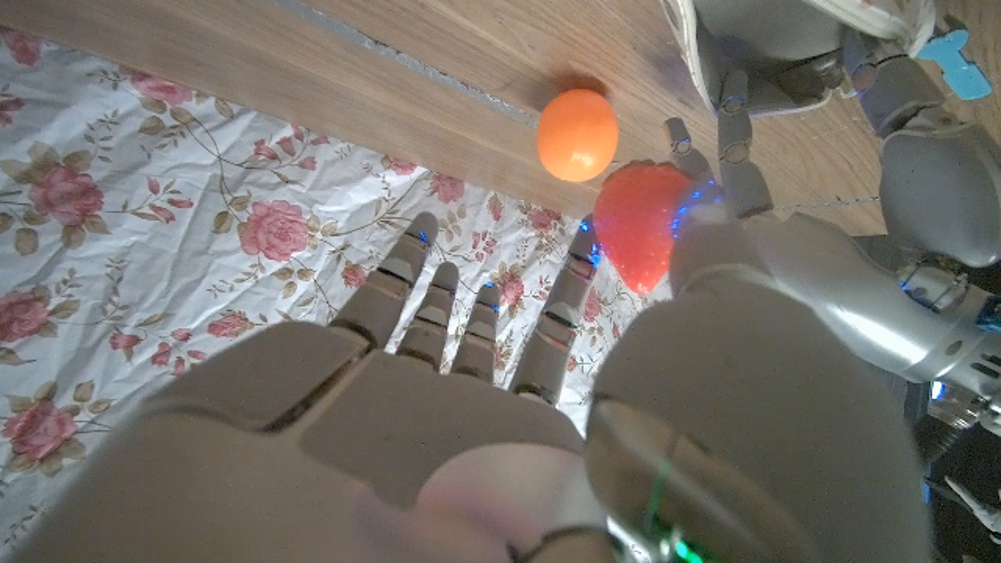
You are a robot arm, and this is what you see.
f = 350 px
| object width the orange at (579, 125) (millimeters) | 69 |
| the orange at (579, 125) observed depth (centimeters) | 29.7 |
